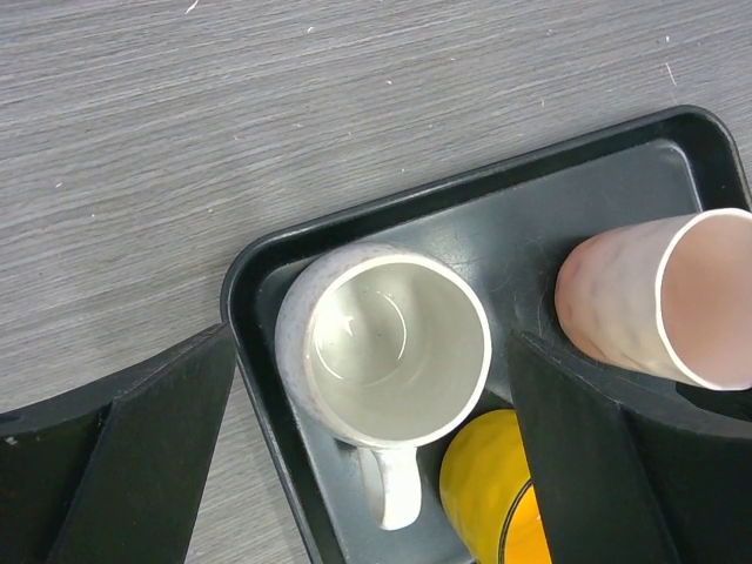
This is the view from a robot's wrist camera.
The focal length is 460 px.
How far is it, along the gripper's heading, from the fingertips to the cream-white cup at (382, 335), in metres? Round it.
Estimated 0.06 metres.
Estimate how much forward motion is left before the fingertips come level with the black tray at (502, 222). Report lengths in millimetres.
Still 131 millimetres.
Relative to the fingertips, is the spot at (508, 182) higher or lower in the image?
The spot at (508, 182) is higher in the image.
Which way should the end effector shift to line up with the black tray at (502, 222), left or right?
The black tray at (502, 222)? right.
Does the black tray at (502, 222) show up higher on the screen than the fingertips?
Yes.
